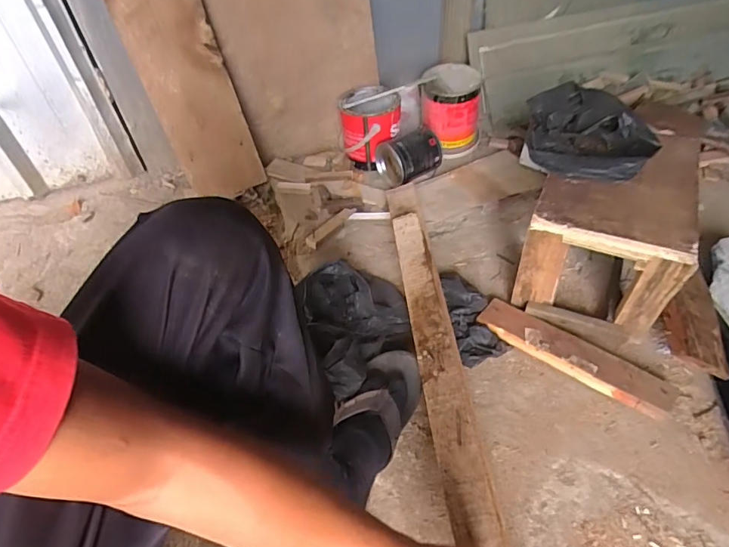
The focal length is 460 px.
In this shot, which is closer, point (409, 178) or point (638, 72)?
point (409, 178)

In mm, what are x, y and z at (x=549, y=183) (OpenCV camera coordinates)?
(311, -152, 768)

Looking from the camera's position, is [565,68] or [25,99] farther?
[565,68]

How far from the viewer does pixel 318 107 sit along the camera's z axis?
1.22 m

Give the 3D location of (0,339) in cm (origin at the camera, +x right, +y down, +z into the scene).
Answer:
(-17.0, 3.1, 21.9)

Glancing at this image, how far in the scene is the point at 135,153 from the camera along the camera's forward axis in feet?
4.06

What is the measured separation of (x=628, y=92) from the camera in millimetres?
1273

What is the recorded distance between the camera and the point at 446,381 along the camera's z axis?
26.27 inches

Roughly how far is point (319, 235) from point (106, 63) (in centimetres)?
62.4

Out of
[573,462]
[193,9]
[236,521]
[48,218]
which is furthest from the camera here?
[48,218]

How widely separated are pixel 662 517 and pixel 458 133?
36.80 inches

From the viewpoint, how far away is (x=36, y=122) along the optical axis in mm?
1141

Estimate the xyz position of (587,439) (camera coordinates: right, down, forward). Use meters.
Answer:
(0.331, 0.246, 0.686)

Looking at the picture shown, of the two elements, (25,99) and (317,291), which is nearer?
(317,291)

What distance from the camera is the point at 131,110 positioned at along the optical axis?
112.1 cm

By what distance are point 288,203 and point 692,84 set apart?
124.7cm

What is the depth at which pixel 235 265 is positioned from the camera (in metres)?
0.36

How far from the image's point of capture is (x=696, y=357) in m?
0.72

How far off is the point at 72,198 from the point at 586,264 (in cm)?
128.5

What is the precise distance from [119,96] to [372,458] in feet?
3.34

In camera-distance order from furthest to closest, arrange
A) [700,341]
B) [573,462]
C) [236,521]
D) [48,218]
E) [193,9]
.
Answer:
[48,218] > [193,9] > [700,341] > [573,462] > [236,521]

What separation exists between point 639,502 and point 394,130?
2.858ft

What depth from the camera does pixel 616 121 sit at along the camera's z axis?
752 mm
